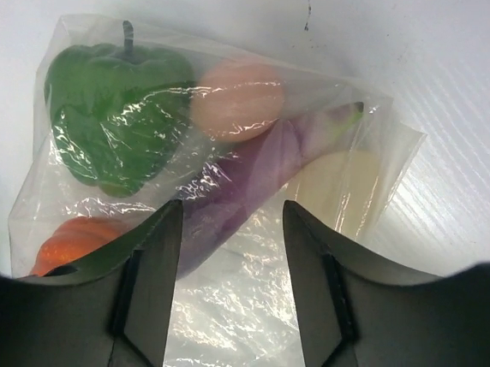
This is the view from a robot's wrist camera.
Q: If horizontal pixel positions are counted from the image's left edge, is the green pepper at (116, 115)'s value larger or smaller than the gripper's?
A: smaller
Q: Putting the green pepper at (116, 115) and the purple eggplant at (258, 170) in a lunchbox without changing their sideways order in the image, on which side does the purple eggplant at (258, 170) end up: right or left?
A: right
